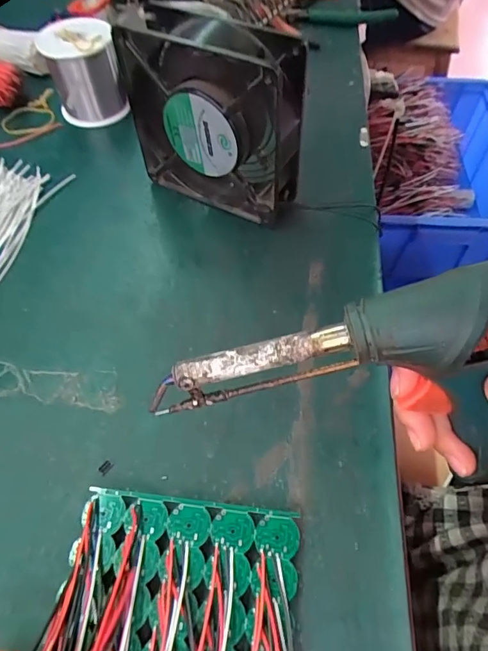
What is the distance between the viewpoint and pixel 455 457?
23.4 cm

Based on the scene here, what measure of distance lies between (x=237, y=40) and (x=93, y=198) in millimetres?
171

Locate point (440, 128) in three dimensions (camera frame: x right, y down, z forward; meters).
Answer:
(0.431, -0.431, 0.973)

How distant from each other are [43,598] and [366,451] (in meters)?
0.175

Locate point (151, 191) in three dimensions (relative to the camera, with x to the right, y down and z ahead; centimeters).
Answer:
(-7.7, -11.2, 37.2)

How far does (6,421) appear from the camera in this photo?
0.845ft

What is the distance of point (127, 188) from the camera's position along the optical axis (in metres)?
0.375

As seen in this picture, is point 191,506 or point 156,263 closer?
point 191,506

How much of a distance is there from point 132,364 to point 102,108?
0.286 meters

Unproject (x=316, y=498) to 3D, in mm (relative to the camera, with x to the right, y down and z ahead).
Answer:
(38, 90, 232)

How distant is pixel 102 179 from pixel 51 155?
0.060 meters

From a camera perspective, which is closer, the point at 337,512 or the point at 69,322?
the point at 337,512

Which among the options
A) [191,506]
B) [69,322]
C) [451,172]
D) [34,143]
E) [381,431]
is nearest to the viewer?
[191,506]

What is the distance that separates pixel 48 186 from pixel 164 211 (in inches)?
4.08

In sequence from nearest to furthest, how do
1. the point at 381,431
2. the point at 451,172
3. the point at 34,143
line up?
the point at 381,431 → the point at 34,143 → the point at 451,172

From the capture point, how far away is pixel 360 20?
0.522 metres

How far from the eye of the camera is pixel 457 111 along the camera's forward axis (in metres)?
1.043

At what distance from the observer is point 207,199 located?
357 mm

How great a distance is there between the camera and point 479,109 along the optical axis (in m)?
1.045

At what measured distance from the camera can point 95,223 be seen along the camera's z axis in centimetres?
35.2

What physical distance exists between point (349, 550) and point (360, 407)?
74mm

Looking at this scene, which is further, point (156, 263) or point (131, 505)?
point (156, 263)

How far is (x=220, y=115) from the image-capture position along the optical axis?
28.1cm
